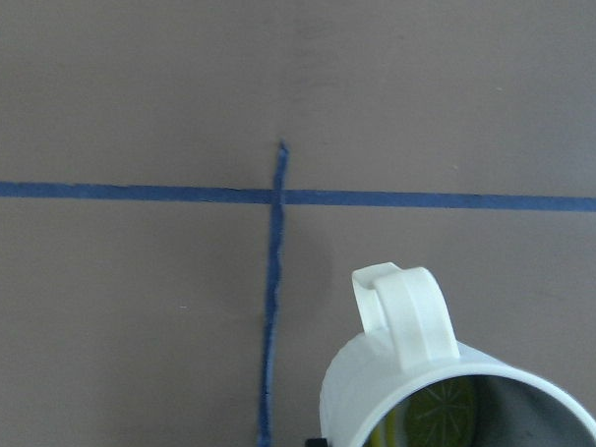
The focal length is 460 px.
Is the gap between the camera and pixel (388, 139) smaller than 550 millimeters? Yes.
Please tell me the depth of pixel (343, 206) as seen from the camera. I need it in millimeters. About 308 millimeters.
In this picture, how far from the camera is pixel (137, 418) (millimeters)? About 302 millimeters.
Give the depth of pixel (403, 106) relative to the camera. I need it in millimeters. About 310 millimeters.
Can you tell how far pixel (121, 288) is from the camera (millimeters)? About 299 millimeters.
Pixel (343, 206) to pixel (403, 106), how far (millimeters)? About 79 millimeters.
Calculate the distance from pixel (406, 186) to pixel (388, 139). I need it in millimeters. About 34 millimeters.
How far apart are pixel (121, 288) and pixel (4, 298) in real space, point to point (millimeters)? About 73 millimeters.
